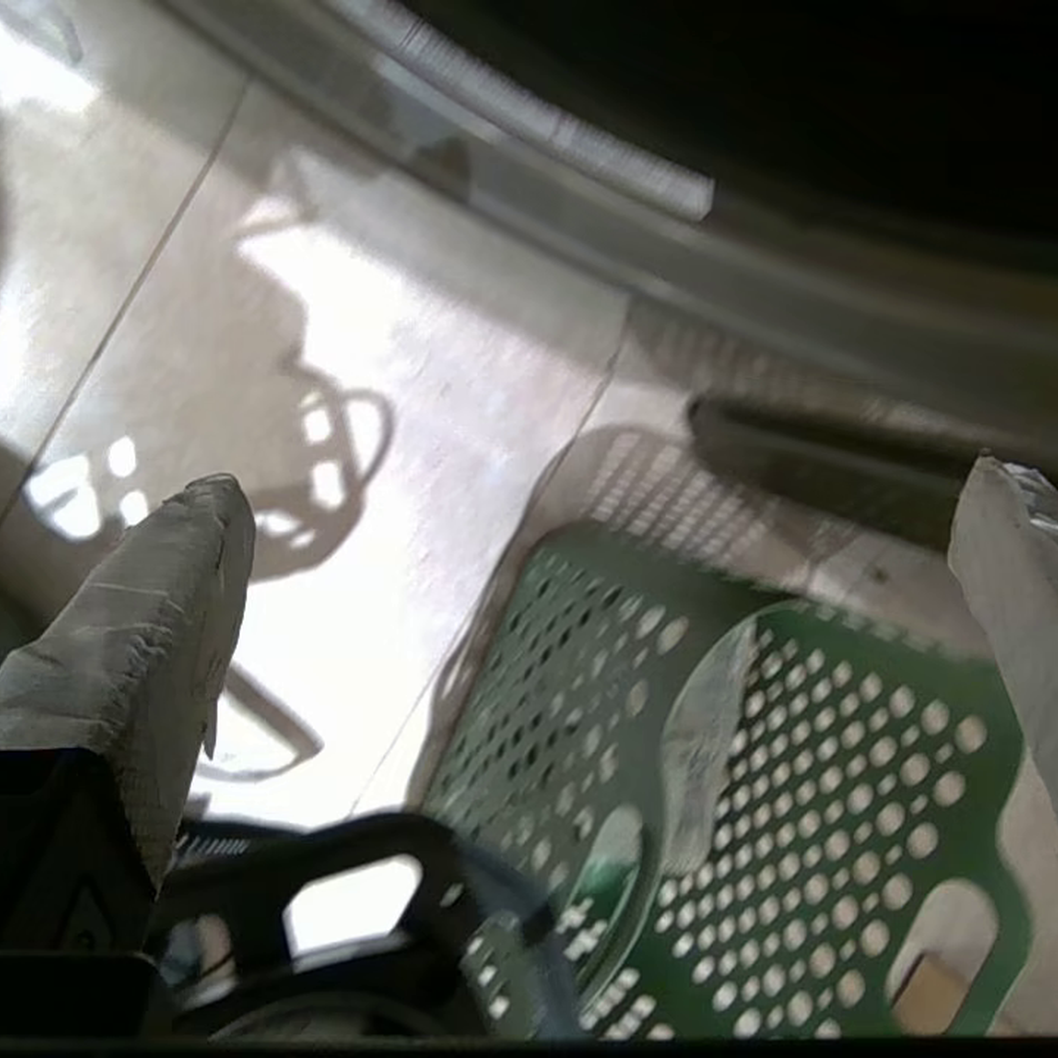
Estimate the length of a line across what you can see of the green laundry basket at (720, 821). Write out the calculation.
Real size: about 42.1 cm
Opposite edges: (455, 730), (1029, 928)
Size in pixels = sqrt((1029 - 455)^2 + (928 - 730)^2) = 607 px
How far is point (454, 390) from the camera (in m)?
0.747
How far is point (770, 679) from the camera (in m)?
0.792
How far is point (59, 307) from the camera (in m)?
0.632
